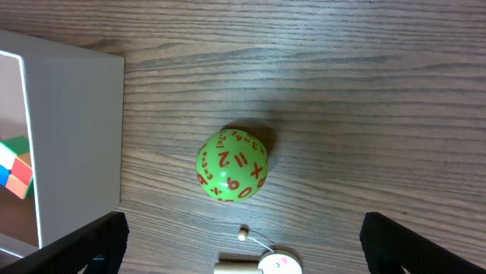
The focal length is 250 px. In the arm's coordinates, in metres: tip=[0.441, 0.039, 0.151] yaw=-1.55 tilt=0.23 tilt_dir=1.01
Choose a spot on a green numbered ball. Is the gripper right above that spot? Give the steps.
Green numbered ball: pixel (231, 160)
Where the gripper would land: (273, 125)
Error right in the picture: about -0.026 m
Error up in the picture: about -0.015 m
Picture right, in the arm's axes = (cos(yaw), sin(yaw)) = (cos(-1.55), sin(-1.55)) = (0.021, -1.000)
Picture up, in the arm's axes = (-sin(yaw), cos(yaw)) = (1.000, 0.021)
Move = error right * picture right + error up * picture up = -0.026 * (0.021, -1.000) + (-0.015) * (1.000, 0.021) = (-0.016, 0.026) m
New position = tip + move = (0.441, 0.039) + (-0.016, 0.026) = (0.425, 0.065) m
Distance to move = sqrt((-0.016)^2 + 0.026^2) = 0.031 m
Lined up (within 0.02 m)? 0.031 >= 0.02, so no
